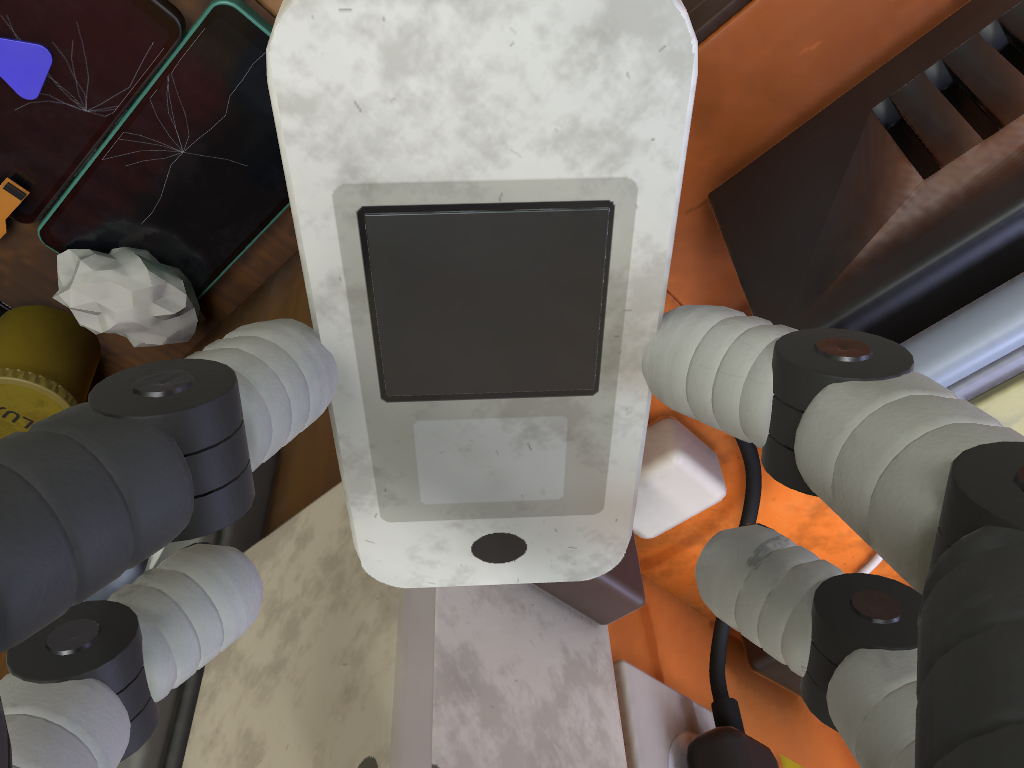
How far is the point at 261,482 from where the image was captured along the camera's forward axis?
320 mm

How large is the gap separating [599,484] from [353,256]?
0.056 m

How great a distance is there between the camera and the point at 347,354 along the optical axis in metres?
0.124

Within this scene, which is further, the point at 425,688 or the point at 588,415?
the point at 425,688

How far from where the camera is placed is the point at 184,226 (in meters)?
0.439

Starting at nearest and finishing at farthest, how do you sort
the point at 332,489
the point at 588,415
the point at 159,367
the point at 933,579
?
the point at 933,579 < the point at 159,367 < the point at 588,415 < the point at 332,489

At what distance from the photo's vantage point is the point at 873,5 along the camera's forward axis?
229 mm

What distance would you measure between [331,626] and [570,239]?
0.142 metres

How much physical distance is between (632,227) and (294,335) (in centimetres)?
4.6

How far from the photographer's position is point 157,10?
36.9 cm

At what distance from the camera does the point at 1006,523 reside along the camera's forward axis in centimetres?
7.4

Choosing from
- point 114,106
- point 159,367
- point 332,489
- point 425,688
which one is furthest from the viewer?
point 114,106

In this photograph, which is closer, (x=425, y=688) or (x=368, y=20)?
(x=368, y=20)

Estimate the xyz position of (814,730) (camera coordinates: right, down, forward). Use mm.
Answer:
(150, 172, 445)

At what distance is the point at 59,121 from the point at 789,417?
15.51 inches

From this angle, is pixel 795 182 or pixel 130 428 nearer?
pixel 130 428

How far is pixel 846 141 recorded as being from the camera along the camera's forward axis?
0.226 m

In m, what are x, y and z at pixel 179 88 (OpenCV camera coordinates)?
(-0.145, -0.129, 0.392)

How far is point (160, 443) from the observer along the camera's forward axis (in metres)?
0.094

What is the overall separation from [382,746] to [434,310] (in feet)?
0.349

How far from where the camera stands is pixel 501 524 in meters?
0.150

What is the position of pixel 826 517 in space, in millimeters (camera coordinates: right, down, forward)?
(130, 55, 371)

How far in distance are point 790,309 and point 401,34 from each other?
0.138 metres
